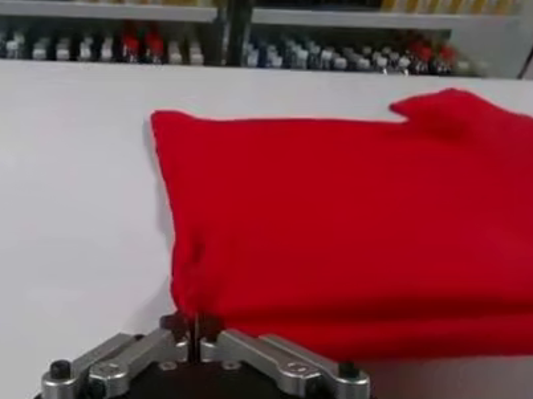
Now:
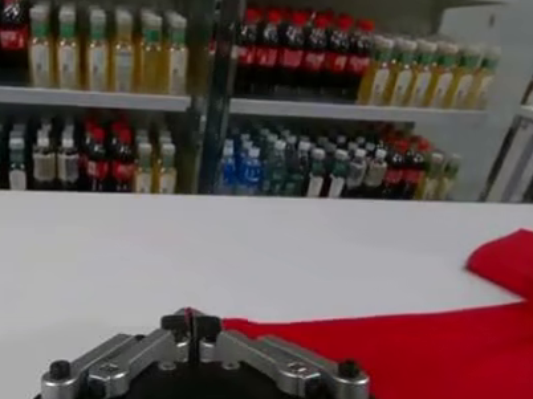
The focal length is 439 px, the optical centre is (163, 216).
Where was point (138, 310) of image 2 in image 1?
[136, 122]
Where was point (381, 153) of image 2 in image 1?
[404, 61]
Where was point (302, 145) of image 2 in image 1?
[325, 54]
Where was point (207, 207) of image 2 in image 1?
[198, 74]
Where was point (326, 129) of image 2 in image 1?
[353, 40]
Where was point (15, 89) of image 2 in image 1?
[59, 3]
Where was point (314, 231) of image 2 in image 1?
[275, 89]
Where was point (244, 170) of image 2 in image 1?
hidden
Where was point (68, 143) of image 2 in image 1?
[107, 54]
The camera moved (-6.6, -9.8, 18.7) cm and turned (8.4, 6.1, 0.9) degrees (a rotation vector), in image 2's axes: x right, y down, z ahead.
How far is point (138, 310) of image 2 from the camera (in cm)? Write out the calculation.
Same point in image 1: (136, 122)
Lens distortion: small
Corrected for the turn = (136, 122) rotated by (-8.4, -6.1, -0.9) degrees = (89, 188)
Shift in y = 188 − 310 = -122 px
Pixels from centre = 188 − 216 = -28 px
Depth = (focal length × move down − pixels from centre × move ahead) / shift = (439 × (-9.8) − (-28) × 18.7) / (-122) = (-4302.2 − (-523.6)) / (-122) = -3778.6 / (-122) = 31.0 cm
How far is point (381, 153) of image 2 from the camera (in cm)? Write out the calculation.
Same point in image 1: (404, 61)
Lens distortion: small
Corrected for the turn = (404, 61) rotated by (-8.4, -6.1, -0.9) degrees = (337, 133)
Shift in x = 337 − 381 = -44 px
Pixels from centre = 337 − 163 = 174 px
Depth = (focal length × move right − pixels from centre × move ahead) / shift = (439 × (-6.6) − 174 × 18.7) / (-44) = (-2897.4 − 3253.8) / (-44) = -6151.2 / (-44) = 139.8 cm
